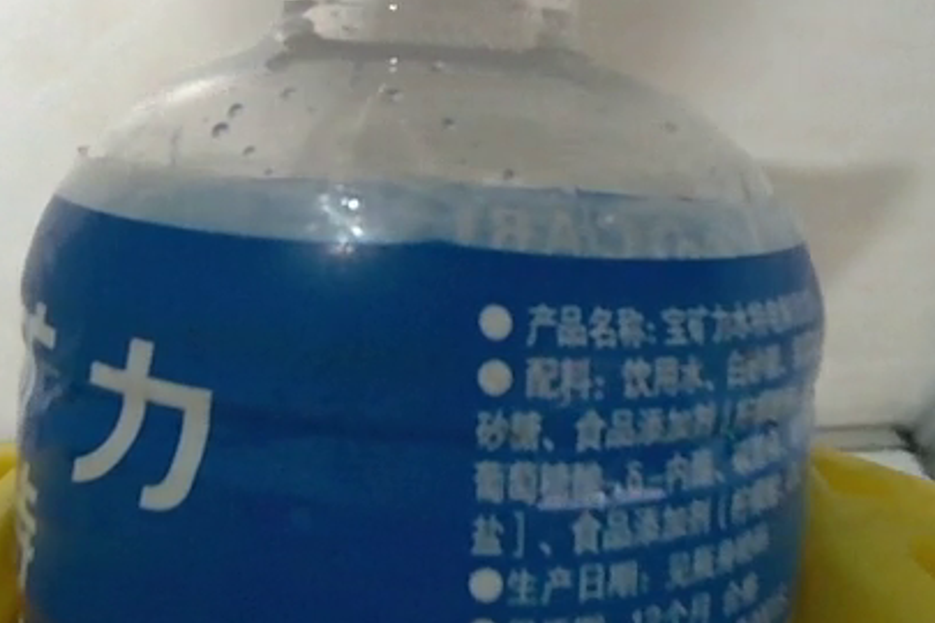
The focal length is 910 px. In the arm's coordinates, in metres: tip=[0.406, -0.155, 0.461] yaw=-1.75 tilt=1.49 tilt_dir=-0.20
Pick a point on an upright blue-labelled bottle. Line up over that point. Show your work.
Upright blue-labelled bottle: at (416, 411)
Where the gripper would land: (410, 480)
Offset right in the picture ≈ -0.008 m
Offset up in the picture ≈ -0.023 m (as if seen from straight overhead; perspective puts the point's pixel above the landing spot)
Picture right, in the arm's axes = (cos(yaw), sin(yaw)) = (cos(-1.75), sin(-1.75)) = (-0.178, -0.984)
Picture up, in the arm's axes = (-sin(yaw), cos(yaw)) = (0.984, -0.178)
Move = offset right × picture right + offset up × picture up = -0.008 × (-0.178, -0.984) + (-0.023) × (0.984, -0.178) = (-0.021, 0.012) m
Goal = tip + move = (0.406, -0.155) + (-0.021, 0.012) = (0.385, -0.143) m
Distance to move = √((-0.021)² + 0.012²) = 0.024 m
Lined up before moving (within 0.02 m)? 0.024 ≥ 0.02, so no
